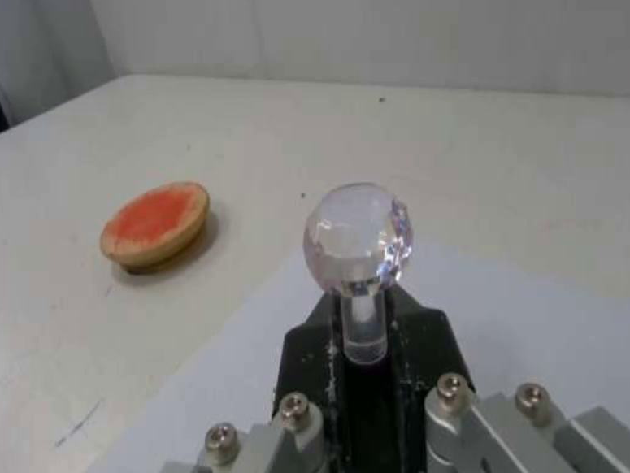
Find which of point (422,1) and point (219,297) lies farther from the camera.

That would be point (422,1).

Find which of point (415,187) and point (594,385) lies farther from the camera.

That would be point (415,187).

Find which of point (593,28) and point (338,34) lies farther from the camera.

That would be point (338,34).

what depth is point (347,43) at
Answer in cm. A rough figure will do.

Depth: 41 centimetres.

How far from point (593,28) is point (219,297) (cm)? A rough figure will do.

Just about 30 centimetres.

